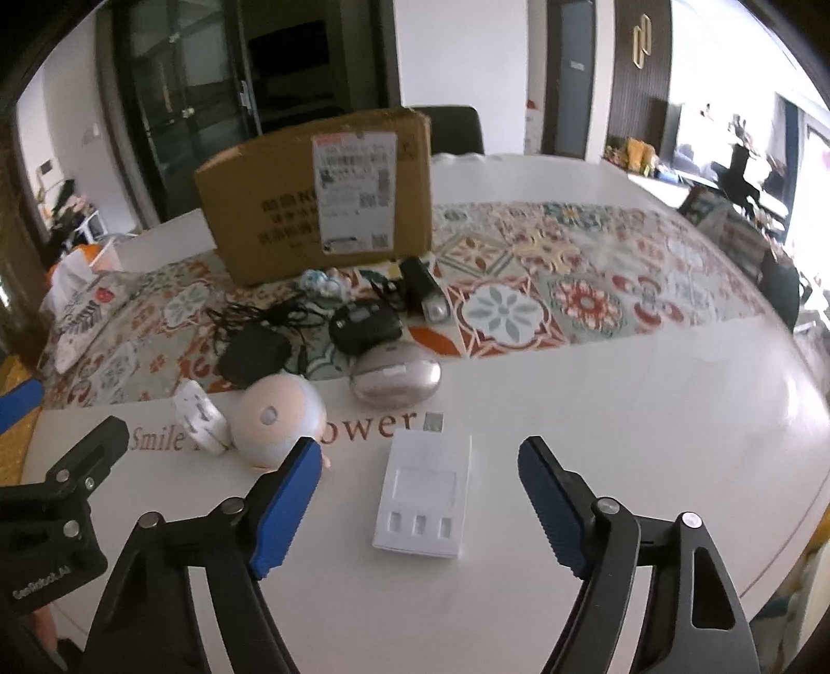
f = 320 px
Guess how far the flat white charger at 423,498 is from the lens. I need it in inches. 6.5 in
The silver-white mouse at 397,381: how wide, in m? 0.061 m
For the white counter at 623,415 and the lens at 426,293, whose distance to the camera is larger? the lens
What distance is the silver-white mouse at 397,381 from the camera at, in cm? 20.5 cm
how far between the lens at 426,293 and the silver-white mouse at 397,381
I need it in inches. 3.5 in
